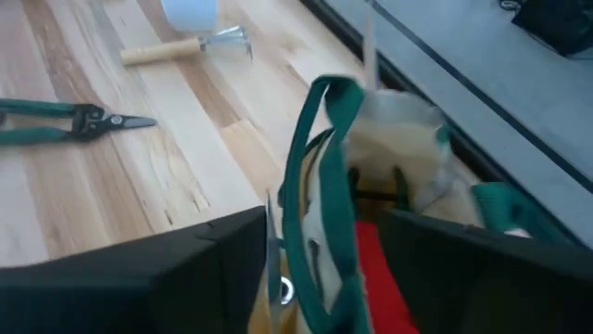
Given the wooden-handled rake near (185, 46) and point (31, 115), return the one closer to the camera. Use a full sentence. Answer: Of the two, the wooden-handled rake near (185, 46) and point (31, 115), the one nearest the camera is point (31, 115).
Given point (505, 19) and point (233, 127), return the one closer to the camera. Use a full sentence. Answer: Of the two, point (505, 19) and point (233, 127), the one nearest the camera is point (233, 127).
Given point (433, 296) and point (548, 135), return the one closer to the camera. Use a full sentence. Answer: Of the two, point (433, 296) and point (548, 135), the one nearest the camera is point (433, 296).
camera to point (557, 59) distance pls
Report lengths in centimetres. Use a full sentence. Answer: Point (557, 59) appears at a camera distance of 210.6 cm.
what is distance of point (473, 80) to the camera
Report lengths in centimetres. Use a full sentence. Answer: The distance between the lens and point (473, 80) is 185.5 cm.
